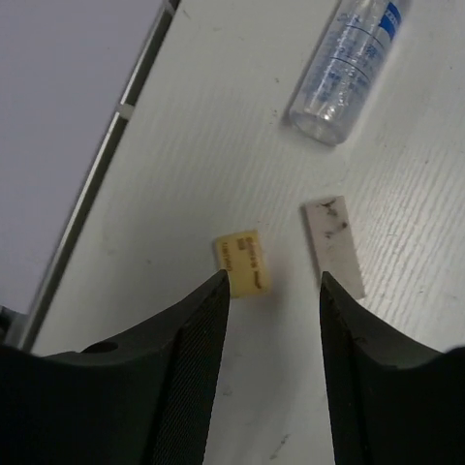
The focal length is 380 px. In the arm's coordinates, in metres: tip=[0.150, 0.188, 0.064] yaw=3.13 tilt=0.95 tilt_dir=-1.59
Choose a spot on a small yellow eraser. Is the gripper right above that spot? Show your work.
Small yellow eraser: pixel (240, 254)
Where the gripper would land: (275, 275)
Error right in the image ≈ -0.017 m
Error up in the image ≈ 0.011 m
Image right, in the arm's axes = (cos(yaw), sin(yaw)) = (cos(3.13), sin(3.13)) = (-1.000, 0.012)
Image up, in the arm's axes = (-sin(yaw), cos(yaw)) = (-0.012, -1.000)
Move = error right × image right + error up × image up = -0.017 × (-1.000, 0.012) + 0.011 × (-0.012, -1.000) = (0.017, -0.011) m
Target = tip + move = (0.150, 0.188) + (0.017, -0.011) = (0.167, 0.177) m
Length of the move = √(0.017² + (-0.011)²) = 0.02025 m
Lined up (within 0.02 m)? 0.02025 ≥ 0.02, so no
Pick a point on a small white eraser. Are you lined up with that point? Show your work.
Small white eraser: pixel (325, 215)
Where the gripper would land: (275, 275)
Error right in the image ≈ 0.026 m
Error up in the image ≈ 0.031 m
Image right, in the arm's axes = (cos(yaw), sin(yaw)) = (cos(3.13), sin(3.13)) = (-1.000, 0.012)
Image up, in the arm's axes = (-sin(yaw), cos(yaw)) = (-0.012, -1.000)
Move = error right × image right + error up × image up = 0.026 × (-1.000, 0.012) + 0.031 × (-0.012, -1.000) = (-0.026, -0.031) m
Target = tip + move = (0.150, 0.188) + (-0.026, -0.031) = (0.124, 0.157) m
Length of the move = √((-0.026)² + (-0.031)²) = 0.040 m
Lined up (within 0.02 m)? 0.040 ≥ 0.02, so no
